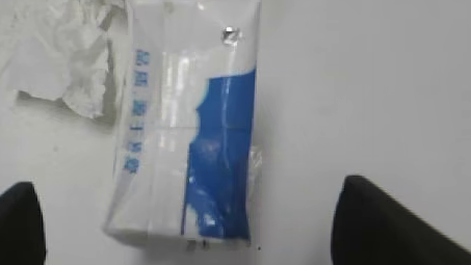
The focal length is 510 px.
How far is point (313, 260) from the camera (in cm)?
21.8
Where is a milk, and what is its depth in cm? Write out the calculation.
Pixel: (184, 135)
Edges: (121, 113), (253, 126)
Apparent span = √((253 - 121)² + (126 - 113)²) = 133 px
Actual span ≈ 3.1 cm
Distance = focal length × actual span / apparent span = 510 × 3.1 / 133 = 11.9 cm
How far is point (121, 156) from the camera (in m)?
0.117
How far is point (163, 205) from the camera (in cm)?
11.3
